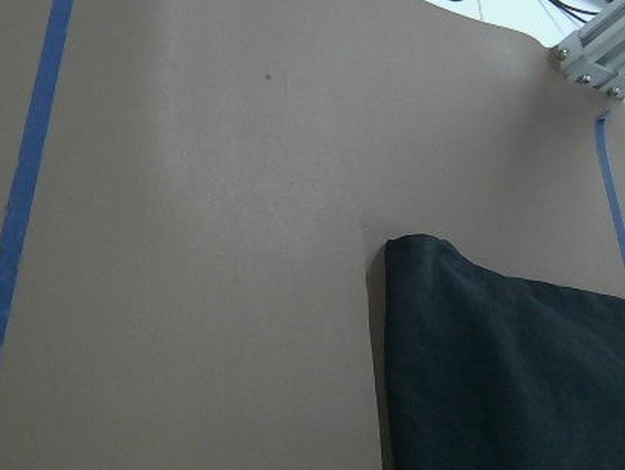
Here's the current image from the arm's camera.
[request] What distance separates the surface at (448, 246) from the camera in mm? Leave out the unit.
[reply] 410
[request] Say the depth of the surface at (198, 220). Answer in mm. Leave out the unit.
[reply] 352
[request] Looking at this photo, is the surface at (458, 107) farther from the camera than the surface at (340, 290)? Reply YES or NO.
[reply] YES
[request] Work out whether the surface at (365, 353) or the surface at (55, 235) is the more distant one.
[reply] surface at (365, 353)
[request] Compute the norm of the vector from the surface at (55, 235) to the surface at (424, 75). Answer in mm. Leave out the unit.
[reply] 277
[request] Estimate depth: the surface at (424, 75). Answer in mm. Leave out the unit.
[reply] 482
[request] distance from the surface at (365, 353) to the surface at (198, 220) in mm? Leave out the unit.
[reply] 109
